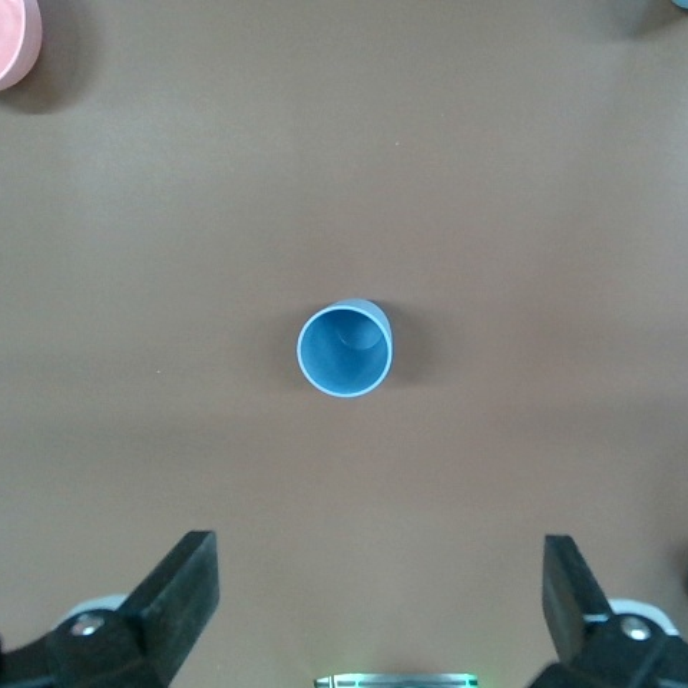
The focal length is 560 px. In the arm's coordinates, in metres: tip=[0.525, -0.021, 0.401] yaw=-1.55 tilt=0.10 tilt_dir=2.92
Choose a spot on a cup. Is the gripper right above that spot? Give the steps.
Cup: pixel (347, 340)
Spot straight below the gripper: (416, 320)
Gap right in the image ≈ -0.069 m
Gap up in the image ≈ -0.018 m
Image right, in the arm's axes = (cos(yaw), sin(yaw)) = (cos(-1.55), sin(-1.55)) = (0.021, -1.000)
Image up, in the arm's axes = (-sin(yaw), cos(yaw)) = (1.000, 0.021)
Move = gap right · image right + gap up · image up = -0.069 · (0.021, -1.000) + (-0.018) · (1.000, 0.021) = (-0.019, 0.069) m
Target = tip + move = (0.525, -0.021) + (-0.019, 0.069) = (0.506, 0.048) m
Length of the move = √((-0.019)² + 0.069²) = 0.072 m
Lined up (within 0.02 m)? 0.072 ≥ 0.02, so no
